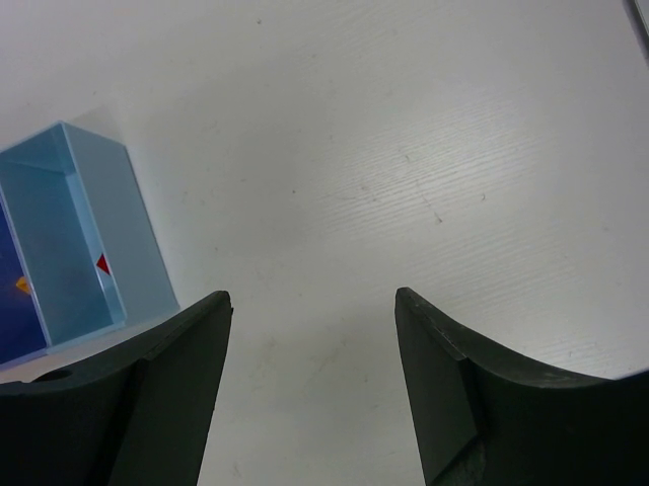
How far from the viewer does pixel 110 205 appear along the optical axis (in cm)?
32.1

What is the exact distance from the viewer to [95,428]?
0.06 meters

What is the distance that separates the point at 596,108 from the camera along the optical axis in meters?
0.30

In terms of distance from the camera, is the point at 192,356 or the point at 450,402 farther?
the point at 192,356

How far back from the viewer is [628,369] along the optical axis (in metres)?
0.30

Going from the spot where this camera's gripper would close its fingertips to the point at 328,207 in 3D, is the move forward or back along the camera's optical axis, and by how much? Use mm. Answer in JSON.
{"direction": "forward", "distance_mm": 189}

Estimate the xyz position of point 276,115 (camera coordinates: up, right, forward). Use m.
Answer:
(0.113, -0.043, 0.346)

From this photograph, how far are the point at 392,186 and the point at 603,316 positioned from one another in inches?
7.38

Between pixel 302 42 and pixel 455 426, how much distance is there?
33.9 centimetres

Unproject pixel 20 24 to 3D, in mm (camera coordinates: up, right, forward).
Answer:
(220, -304, 395)

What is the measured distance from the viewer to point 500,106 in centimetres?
31.2

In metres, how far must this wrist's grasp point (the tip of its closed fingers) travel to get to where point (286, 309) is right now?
0.20

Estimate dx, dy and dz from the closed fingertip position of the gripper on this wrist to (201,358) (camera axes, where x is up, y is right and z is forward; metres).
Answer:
(-0.013, -0.030, -0.035)

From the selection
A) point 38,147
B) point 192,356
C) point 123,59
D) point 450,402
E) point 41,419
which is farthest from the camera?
point 123,59

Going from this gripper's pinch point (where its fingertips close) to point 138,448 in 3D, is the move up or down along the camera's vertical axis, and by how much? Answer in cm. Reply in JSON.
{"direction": "down", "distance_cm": 2.0}

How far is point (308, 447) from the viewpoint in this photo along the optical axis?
343mm

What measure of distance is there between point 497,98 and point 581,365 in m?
0.21

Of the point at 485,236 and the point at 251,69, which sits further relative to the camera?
the point at 251,69

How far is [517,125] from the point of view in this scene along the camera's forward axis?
310 mm

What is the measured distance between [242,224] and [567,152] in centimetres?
26.7

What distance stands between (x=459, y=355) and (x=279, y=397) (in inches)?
11.57

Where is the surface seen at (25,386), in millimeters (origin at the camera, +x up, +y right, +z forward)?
(-24, -50, 66)

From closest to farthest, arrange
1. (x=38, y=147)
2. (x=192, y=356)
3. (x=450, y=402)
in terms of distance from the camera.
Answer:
(x=450, y=402), (x=192, y=356), (x=38, y=147)

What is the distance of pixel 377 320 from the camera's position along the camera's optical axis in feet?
1.09

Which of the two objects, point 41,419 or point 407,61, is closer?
point 41,419

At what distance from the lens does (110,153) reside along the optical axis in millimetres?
346

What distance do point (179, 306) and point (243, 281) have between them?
2.62 inches
